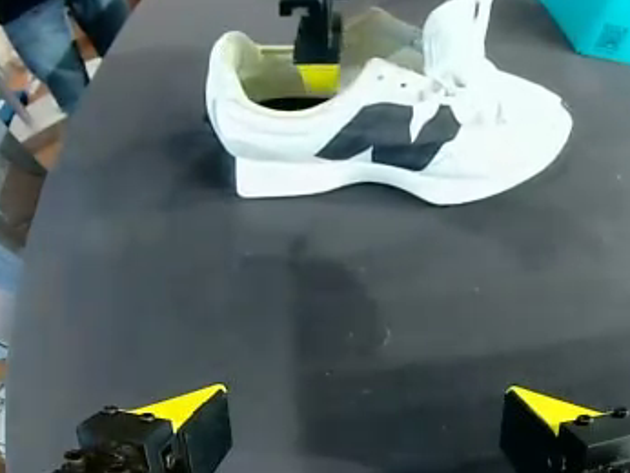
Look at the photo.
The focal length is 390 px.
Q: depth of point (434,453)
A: 8.2 inches.
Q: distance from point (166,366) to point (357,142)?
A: 8.2 inches.
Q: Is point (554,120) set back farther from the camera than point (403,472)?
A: Yes.
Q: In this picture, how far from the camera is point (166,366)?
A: 10.1 inches.
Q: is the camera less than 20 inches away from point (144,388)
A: Yes.
